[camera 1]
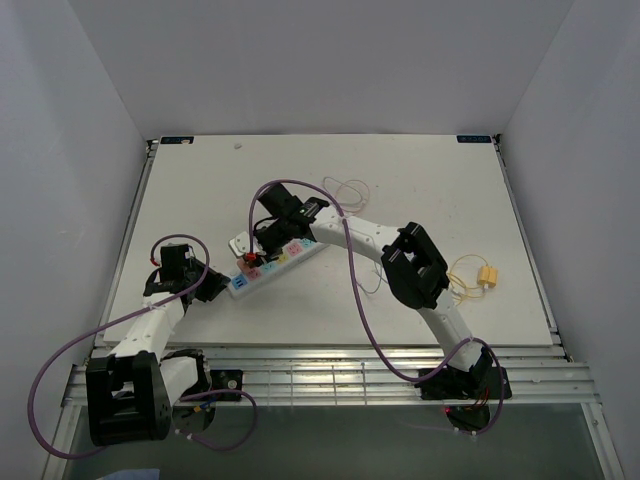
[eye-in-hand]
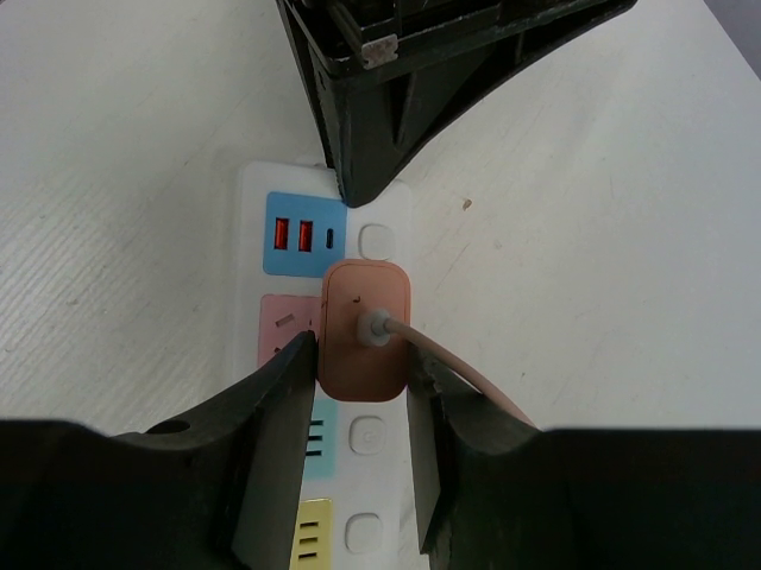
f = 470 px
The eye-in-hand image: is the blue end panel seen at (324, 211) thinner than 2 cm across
no
